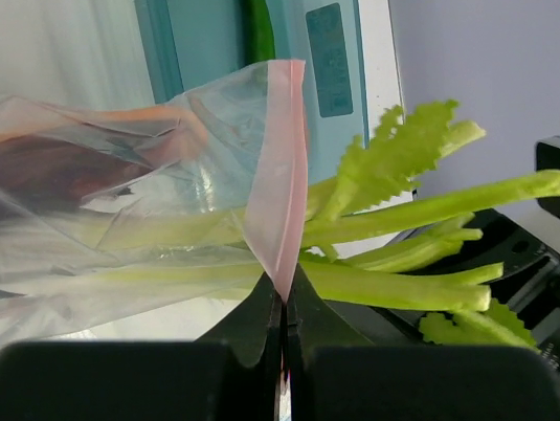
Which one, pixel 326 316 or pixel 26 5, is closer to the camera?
pixel 326 316

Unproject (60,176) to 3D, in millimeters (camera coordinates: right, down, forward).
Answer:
(-180, -28, 338)

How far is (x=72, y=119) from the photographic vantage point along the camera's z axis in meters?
0.347

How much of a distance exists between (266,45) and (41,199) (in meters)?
0.270

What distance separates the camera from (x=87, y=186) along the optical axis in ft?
1.099

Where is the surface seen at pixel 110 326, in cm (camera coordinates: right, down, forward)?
(-16.3, 11.2, 39.4)

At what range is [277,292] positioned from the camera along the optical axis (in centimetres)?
11.0

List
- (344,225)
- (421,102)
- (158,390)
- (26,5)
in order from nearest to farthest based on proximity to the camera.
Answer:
1. (158,390)
2. (344,225)
3. (26,5)
4. (421,102)

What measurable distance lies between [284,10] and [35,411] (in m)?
0.524

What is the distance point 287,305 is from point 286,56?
0.448m

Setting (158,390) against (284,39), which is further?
(284,39)

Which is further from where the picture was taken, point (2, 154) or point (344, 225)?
point (2, 154)

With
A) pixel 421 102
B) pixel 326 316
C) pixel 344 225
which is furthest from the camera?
pixel 421 102

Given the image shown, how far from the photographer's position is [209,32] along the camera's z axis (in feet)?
1.400

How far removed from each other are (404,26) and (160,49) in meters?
0.510

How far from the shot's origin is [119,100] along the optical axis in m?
0.373

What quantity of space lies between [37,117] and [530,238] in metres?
0.360

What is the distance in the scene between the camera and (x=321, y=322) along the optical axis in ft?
0.290

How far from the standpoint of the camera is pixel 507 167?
2.242 feet

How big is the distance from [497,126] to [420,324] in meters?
0.575

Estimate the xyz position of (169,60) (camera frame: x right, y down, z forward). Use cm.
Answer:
(-8.6, -11.6, 31.9)

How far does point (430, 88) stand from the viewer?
0.720 metres

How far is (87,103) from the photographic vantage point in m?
0.355
